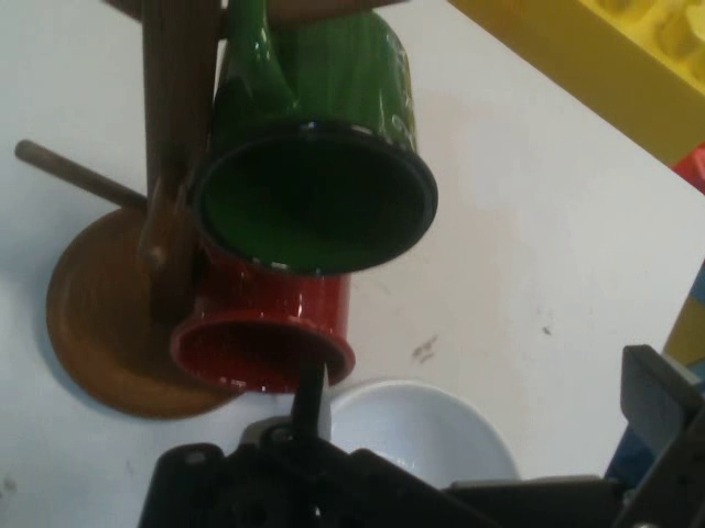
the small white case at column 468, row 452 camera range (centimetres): No small white case visible
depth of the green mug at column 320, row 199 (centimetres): 29.6
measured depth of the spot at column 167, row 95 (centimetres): 22.6
